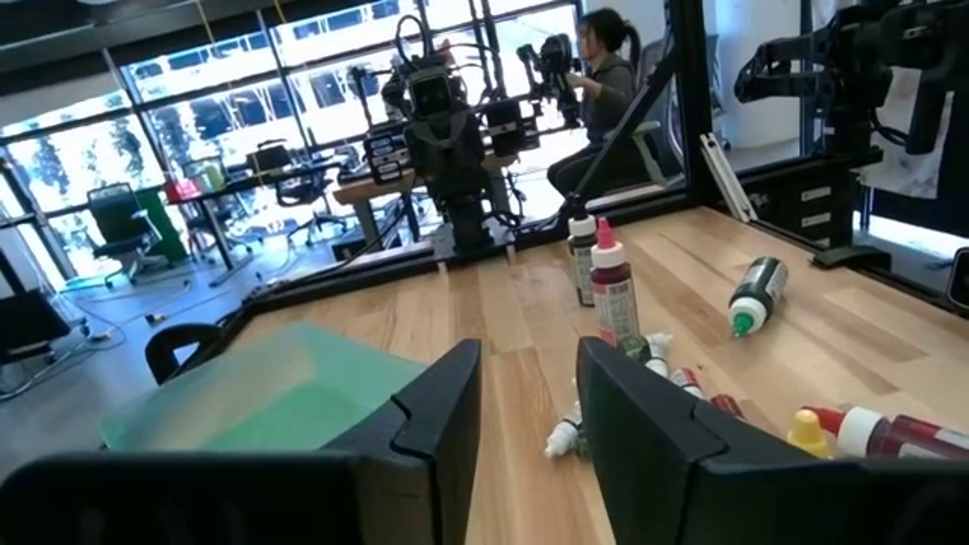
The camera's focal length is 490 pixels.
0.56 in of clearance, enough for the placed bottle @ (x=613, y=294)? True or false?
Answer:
false
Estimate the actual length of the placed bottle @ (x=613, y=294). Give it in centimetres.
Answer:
10.9 cm
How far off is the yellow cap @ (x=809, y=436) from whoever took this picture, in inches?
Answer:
6.3 in
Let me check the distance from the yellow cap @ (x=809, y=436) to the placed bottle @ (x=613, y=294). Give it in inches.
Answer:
10.1 in
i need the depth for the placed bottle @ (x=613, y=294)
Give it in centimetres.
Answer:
41.5 cm
